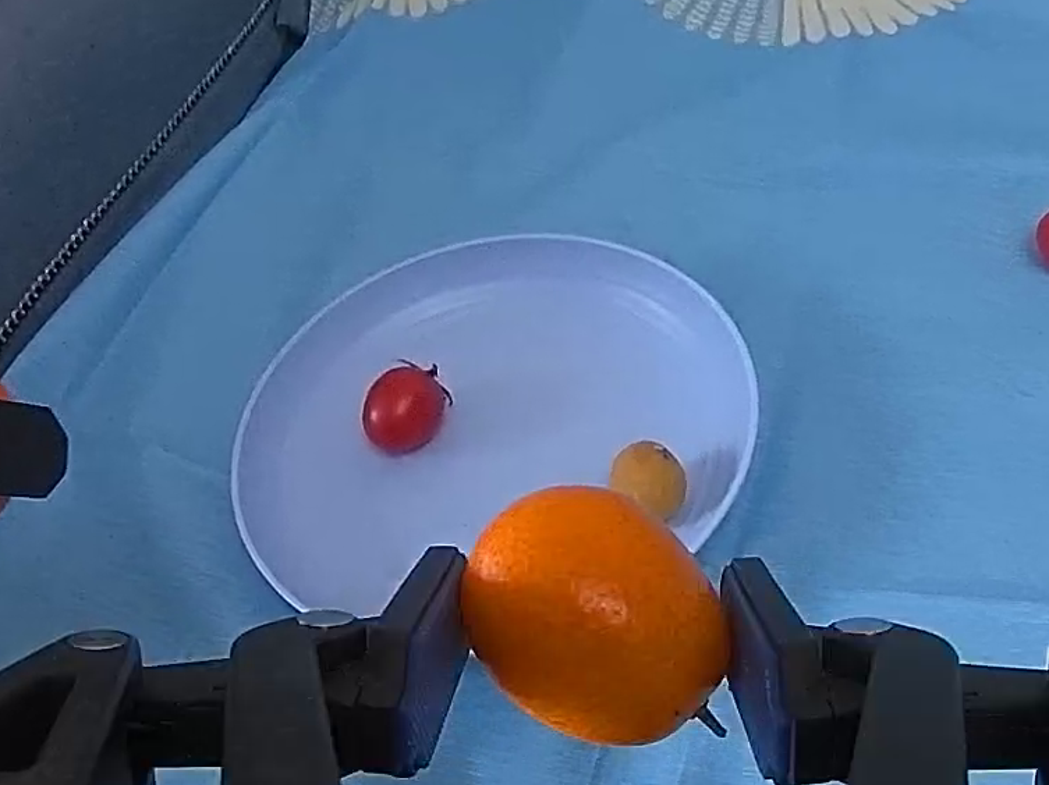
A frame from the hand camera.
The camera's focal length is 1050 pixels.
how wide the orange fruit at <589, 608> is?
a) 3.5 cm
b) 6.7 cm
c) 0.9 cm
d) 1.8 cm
a
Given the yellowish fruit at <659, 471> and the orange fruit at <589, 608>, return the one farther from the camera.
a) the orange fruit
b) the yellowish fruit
b
